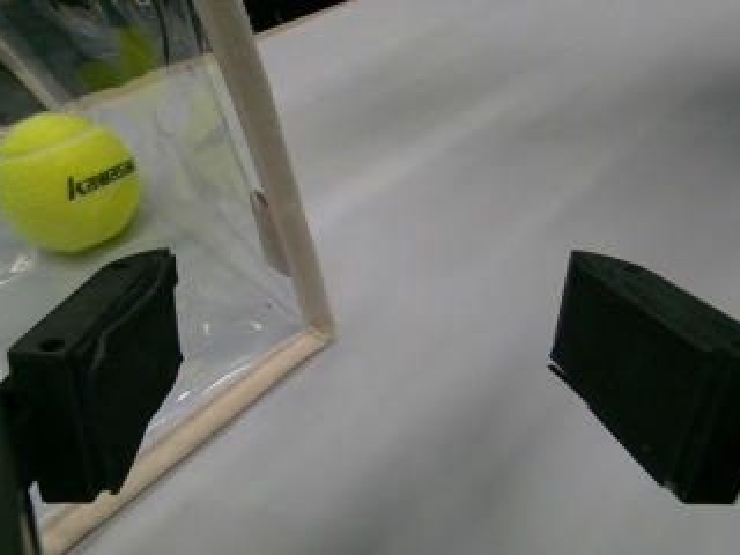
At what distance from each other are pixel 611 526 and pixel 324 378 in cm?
9.7

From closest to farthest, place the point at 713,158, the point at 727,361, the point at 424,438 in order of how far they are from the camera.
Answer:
the point at 727,361
the point at 424,438
the point at 713,158

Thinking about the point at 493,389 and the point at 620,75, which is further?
the point at 620,75

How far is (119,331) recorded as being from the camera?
73mm

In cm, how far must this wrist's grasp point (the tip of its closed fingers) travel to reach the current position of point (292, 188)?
6.3

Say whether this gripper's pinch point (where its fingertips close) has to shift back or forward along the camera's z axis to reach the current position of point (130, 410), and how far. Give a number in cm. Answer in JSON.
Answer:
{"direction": "back", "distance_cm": 3.6}

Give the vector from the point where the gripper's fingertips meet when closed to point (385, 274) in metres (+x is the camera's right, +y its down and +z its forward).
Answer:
(0.004, -0.008, 0.110)

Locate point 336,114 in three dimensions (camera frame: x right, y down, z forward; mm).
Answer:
(-25, -116, 354)

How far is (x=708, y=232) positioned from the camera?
0.765ft

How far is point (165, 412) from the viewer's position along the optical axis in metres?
0.174

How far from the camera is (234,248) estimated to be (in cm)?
24.2

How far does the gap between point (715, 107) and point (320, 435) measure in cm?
32.2

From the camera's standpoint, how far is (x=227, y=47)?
0.125 m

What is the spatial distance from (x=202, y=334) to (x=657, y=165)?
0.249 meters

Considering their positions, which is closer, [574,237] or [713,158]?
[574,237]

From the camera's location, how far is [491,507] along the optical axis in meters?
0.145

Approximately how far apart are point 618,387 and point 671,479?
15 mm

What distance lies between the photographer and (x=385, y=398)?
0.571ft

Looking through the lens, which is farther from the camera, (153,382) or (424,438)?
(424,438)

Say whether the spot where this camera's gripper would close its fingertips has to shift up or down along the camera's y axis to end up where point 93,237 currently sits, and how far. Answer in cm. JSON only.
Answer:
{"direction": "up", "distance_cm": 2.6}

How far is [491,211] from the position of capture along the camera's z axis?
9.98 inches

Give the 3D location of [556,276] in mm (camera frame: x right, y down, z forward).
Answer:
(77, 0, 217)

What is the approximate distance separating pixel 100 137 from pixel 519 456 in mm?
223

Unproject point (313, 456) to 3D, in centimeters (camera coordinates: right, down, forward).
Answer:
(-1.8, 5.7, 15.9)

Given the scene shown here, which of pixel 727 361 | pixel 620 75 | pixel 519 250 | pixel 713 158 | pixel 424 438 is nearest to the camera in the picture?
pixel 727 361

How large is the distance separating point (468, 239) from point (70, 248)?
0.193 meters

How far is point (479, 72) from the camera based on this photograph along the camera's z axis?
15.55 inches
